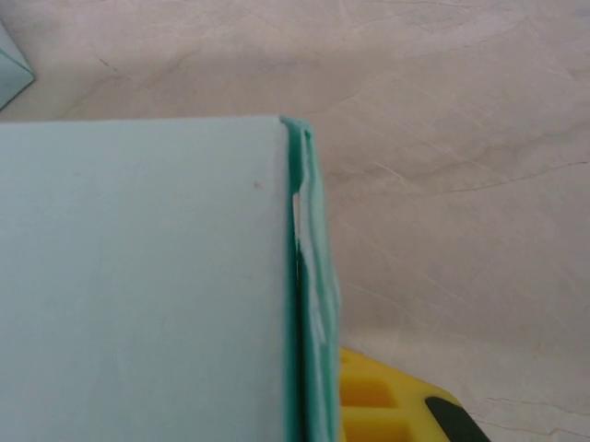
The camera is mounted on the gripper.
1. Calculate the distance from the panel at (138, 276) to point (244, 62). A rough figure will do.
18 cm.
2. Report the point-to-point distance between point (256, 61) and point (572, 169). A rough figure will do.
17 cm.
3. Can you tell how far the panel at (138, 276) is from the camera? A rough figure will do.
6 cm.
4. Is point (78, 108) less than 30 cm from the camera? (Y/N)
Y.
5. Tell me how far into the scene point (190, 73) sits, measured from the camera. A rough figure will do.
22 cm.
6. What's the depth to point (239, 234)? A rough figure will do.
7 cm.
7. Tell me the distance between the camera and point (244, 62). A rough figure will do.
21 cm.
8. farther from camera: point (572, 169) than point (256, 61)? (Y/N)
N.
